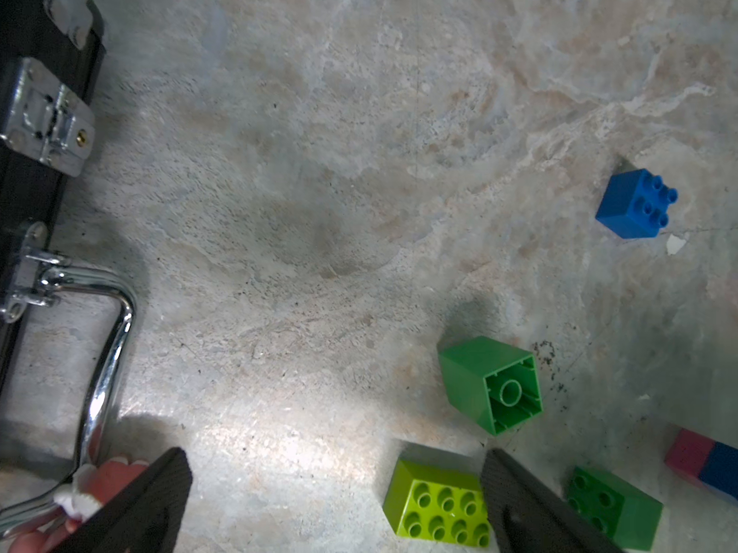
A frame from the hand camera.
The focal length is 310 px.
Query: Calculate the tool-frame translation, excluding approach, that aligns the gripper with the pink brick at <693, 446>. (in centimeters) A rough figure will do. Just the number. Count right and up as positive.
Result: (+28, -13)
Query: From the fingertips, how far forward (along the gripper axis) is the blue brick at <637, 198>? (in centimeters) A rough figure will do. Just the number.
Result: 14
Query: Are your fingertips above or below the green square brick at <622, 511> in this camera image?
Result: above
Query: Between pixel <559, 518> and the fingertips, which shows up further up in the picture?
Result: the fingertips
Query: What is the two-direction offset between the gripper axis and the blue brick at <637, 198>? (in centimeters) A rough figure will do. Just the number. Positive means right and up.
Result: (+19, +4)
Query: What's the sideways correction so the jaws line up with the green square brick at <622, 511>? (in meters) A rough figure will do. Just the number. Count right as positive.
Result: +0.19
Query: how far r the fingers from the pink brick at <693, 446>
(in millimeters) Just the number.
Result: 326
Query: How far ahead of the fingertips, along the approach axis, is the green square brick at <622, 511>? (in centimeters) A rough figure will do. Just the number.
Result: 5
